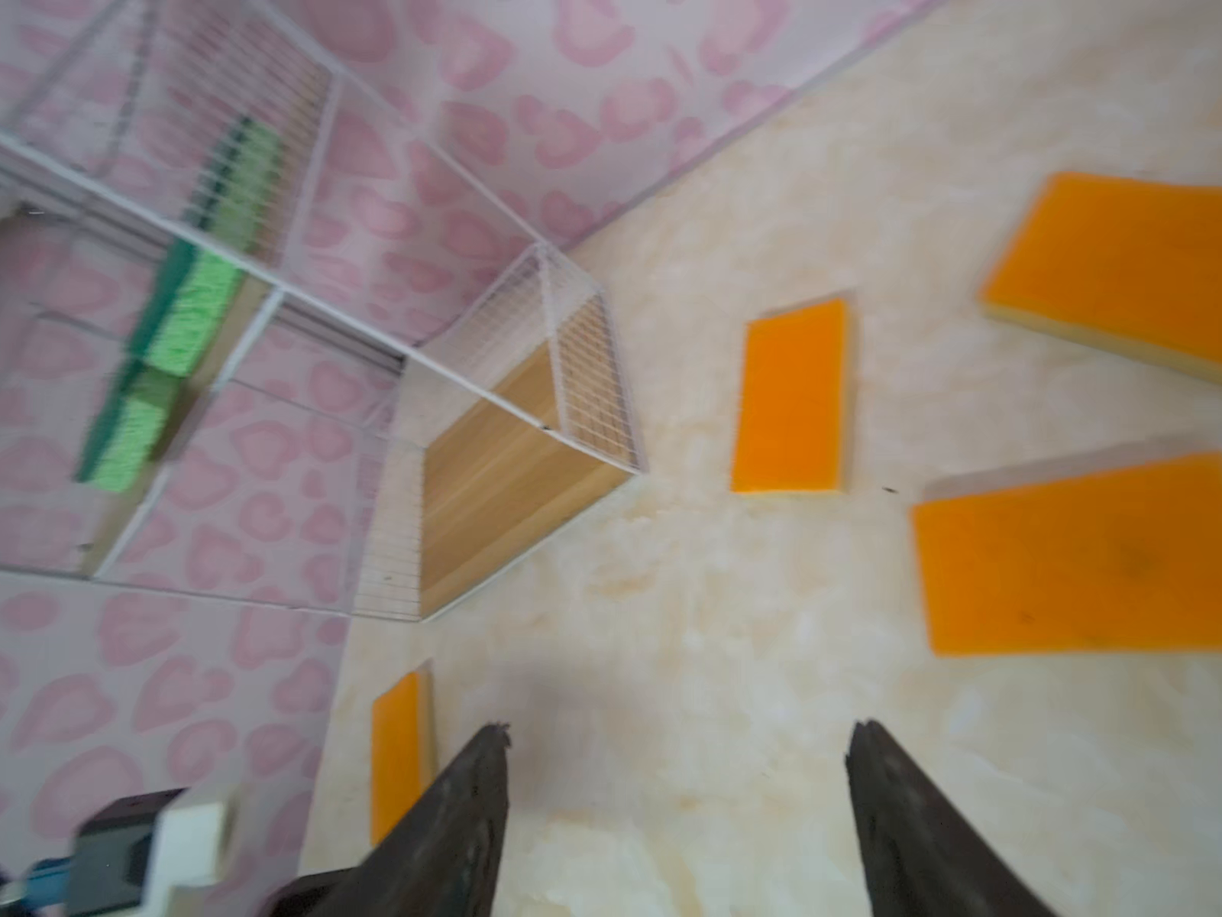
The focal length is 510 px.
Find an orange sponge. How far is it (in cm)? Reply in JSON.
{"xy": [1187, 278], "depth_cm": 21.6}
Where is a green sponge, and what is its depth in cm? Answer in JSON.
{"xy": [127, 428], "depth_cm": 23.5}
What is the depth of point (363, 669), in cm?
57.1
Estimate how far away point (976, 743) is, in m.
0.231
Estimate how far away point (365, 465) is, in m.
0.747
